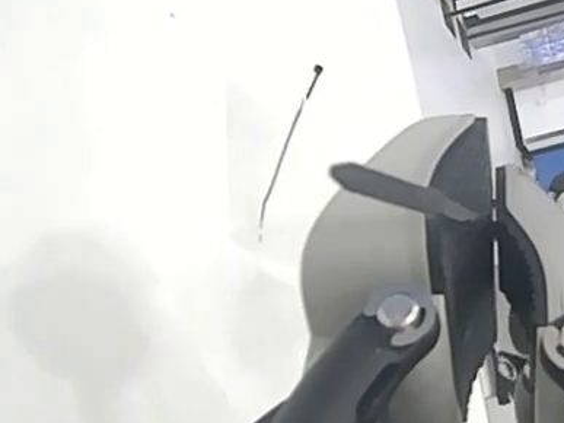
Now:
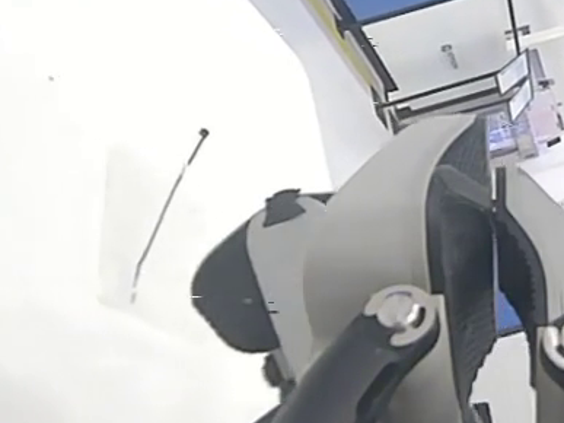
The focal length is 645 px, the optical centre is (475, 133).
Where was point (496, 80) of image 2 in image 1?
out of view
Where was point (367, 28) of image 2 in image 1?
out of view
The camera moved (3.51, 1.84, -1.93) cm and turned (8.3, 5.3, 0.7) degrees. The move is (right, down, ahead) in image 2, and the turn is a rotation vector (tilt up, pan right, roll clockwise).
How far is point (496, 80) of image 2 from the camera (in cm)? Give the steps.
Same point in image 1: out of view, so can't triangulate
Estimated depth ≈ 329.3 cm
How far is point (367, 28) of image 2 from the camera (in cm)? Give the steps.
Same point in image 1: out of view, so can't triangulate
Estimated depth ≈ 280.7 cm
